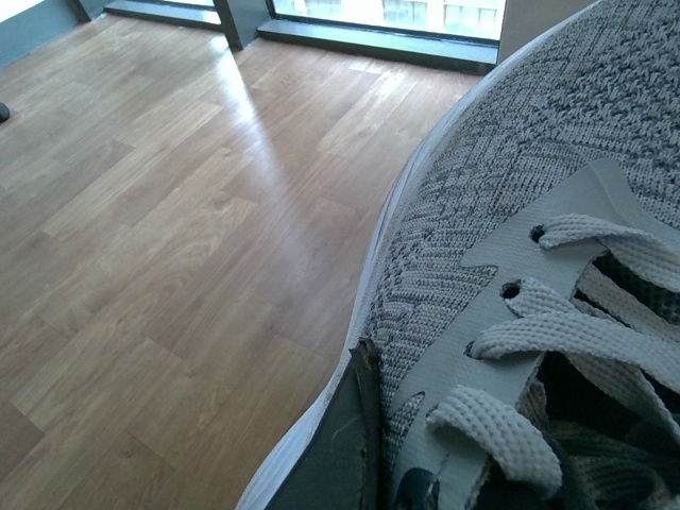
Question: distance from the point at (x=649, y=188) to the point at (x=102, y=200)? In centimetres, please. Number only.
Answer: 128

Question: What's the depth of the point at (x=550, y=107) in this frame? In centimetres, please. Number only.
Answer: 10

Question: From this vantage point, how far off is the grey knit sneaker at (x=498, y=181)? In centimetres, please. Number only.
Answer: 10

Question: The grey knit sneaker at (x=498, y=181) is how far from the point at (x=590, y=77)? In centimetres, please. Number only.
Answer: 4

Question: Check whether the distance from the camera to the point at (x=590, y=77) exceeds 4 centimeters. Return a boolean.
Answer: true

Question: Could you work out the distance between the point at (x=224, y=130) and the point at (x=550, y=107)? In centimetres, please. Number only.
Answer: 128

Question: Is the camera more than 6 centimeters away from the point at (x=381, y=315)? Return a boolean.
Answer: true

